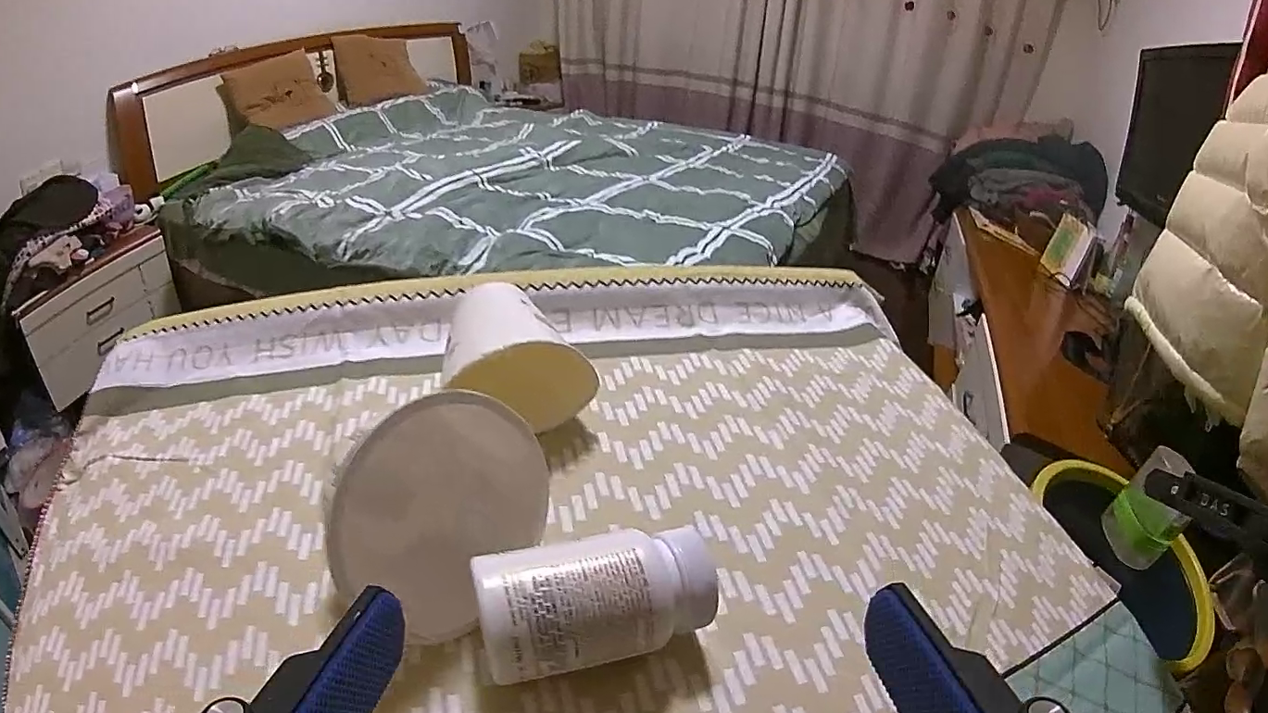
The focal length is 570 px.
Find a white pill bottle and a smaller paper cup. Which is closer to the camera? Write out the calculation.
White pill bottle: pixel (595, 601), depth ≈ 18.1 cm
Smaller paper cup: pixel (517, 370), depth ≈ 27.7 cm
Depths: 18.1 < 27.7
Closer: white pill bottle
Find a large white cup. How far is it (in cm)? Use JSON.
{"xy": [439, 508], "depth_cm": 19.1}
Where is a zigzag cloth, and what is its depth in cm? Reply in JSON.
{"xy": [818, 476], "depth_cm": 30.3}
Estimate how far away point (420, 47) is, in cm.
222.4
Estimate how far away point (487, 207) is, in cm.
107.6
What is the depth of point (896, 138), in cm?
236.5
